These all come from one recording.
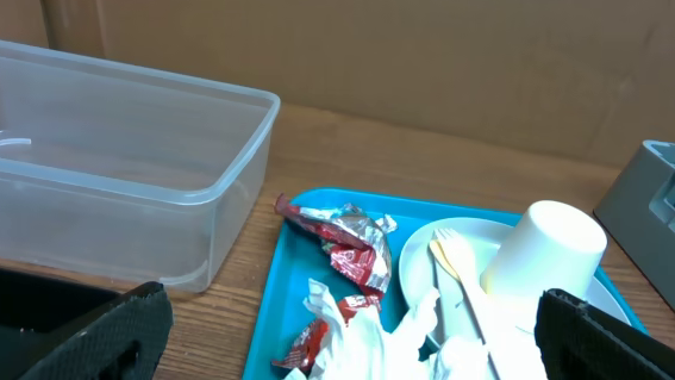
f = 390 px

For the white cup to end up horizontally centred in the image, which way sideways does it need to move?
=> left
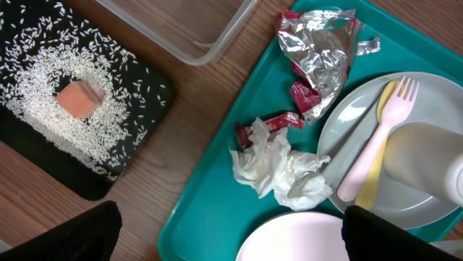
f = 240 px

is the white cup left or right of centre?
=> right
